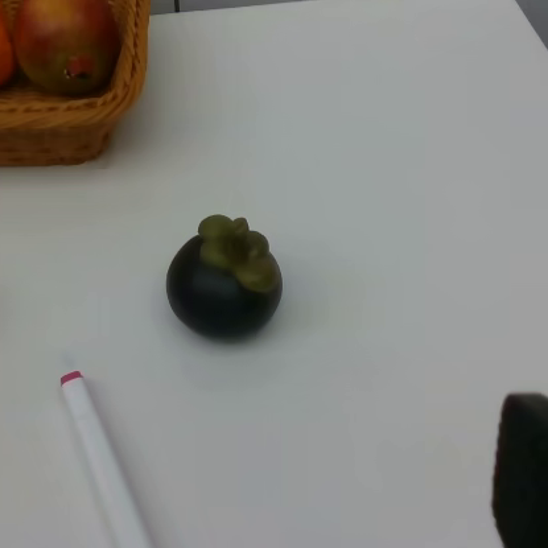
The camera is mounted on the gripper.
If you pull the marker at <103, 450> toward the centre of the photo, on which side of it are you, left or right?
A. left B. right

B. right

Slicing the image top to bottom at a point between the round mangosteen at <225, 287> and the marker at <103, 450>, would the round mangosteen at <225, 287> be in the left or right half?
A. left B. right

B. right

